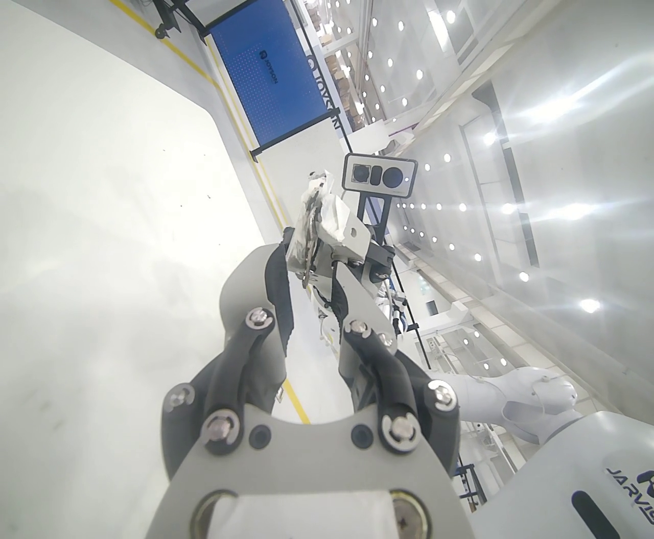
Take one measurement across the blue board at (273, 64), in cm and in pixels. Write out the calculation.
Real size ≈ 85.5 cm
Opposite edges: (232, 82), (303, 51)
Size in pixels = √((303 - 232)² + (82 - 51)²) = 77 px
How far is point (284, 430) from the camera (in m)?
0.061
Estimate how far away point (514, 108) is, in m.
3.061
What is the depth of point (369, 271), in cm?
17.8
